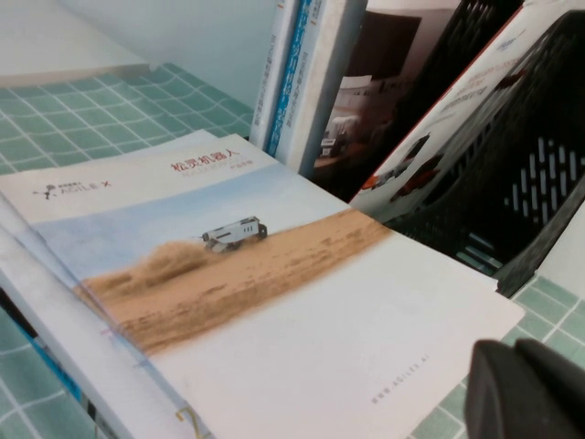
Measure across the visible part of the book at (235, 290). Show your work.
Physical size ≈ 27.3 cm
Edges: (25, 172), (436, 403)
Apparent size = sqrt((436 - 25)^2 + (403 - 172)^2) = 471 px
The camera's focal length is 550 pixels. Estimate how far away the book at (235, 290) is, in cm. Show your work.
Depth = focal length * physical size / apparent size = 550 * 27.3 / 471 = 31.9 cm
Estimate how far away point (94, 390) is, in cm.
23.9
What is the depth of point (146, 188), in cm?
36.0
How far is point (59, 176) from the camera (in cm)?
34.8
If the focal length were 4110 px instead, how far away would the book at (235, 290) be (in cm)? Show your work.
Depth = focal length * physical size / apparent size = 4110 * 27.3 / 471 = 238.2 cm
